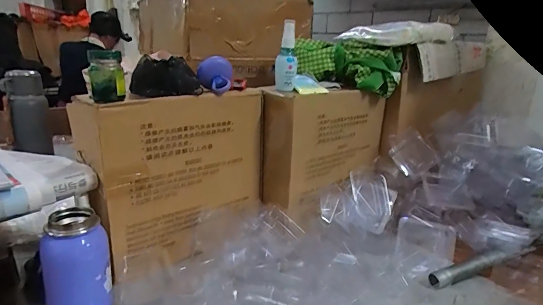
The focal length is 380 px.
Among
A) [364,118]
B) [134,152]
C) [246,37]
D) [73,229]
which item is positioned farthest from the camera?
[246,37]

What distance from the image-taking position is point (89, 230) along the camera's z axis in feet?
1.470

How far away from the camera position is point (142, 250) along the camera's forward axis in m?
0.577

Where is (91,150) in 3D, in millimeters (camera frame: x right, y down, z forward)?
(-257, -3, 538)

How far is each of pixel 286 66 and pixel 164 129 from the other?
0.245 m

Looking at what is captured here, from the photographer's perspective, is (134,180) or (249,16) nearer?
(134,180)

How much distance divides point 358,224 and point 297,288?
0.599 feet

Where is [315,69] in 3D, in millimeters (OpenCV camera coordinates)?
(90, -171, 771)

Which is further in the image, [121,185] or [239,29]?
[239,29]

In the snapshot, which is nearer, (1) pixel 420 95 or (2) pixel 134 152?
(2) pixel 134 152

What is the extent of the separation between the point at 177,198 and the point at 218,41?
0.398 metres

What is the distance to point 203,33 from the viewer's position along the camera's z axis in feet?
2.655

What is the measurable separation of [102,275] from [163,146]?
0.195m

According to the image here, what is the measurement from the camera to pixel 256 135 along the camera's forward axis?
2.203 ft

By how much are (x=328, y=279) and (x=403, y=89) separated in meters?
0.438

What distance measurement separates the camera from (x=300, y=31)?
0.913 m

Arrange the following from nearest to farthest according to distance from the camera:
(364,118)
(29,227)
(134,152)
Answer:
(134,152)
(29,227)
(364,118)

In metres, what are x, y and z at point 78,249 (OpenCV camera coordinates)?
(-0.227, 0.113, 0.440)

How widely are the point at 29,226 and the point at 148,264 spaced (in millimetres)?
242

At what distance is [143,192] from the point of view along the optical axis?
22.07 inches

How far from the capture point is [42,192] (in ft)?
1.596

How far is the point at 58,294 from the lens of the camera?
466mm

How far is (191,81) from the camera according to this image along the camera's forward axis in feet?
1.887
